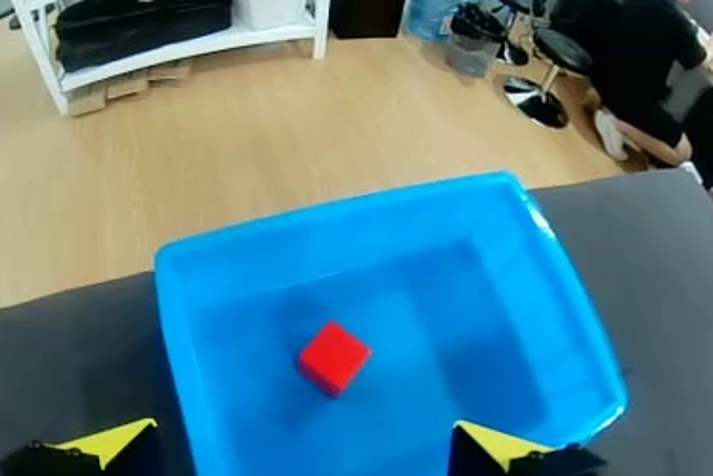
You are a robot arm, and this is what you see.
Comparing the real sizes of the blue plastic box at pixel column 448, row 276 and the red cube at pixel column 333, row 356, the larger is the blue plastic box.
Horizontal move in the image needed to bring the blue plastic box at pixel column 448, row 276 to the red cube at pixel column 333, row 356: left.
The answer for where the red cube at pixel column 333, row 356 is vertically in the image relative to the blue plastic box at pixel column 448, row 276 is down.
